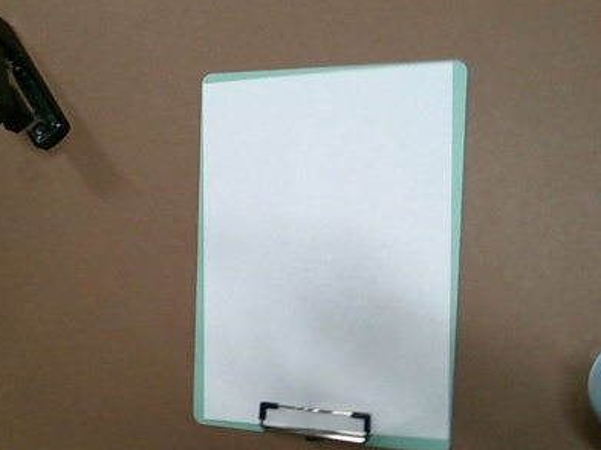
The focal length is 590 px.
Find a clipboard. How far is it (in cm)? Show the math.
Position in the image: (334, 166)
Edges: (323, 435), (334, 68)
Size in pixels = sqrt((334 - 323)^2 + (435 - 68)^2) = 367 px
Physical size: about 30.4 cm
Distance = focal length * physical size / size in pixels = 590 * 30.4 / 367 = 48.9 cm
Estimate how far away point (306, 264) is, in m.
0.497
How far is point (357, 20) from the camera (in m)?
0.480
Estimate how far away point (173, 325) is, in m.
0.538
